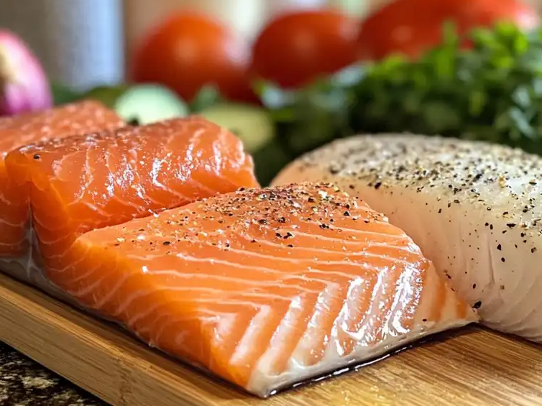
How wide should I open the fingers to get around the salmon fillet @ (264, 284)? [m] 0.068
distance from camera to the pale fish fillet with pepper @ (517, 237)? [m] 0.593
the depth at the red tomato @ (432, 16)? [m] 0.904
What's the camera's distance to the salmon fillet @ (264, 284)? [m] 0.570
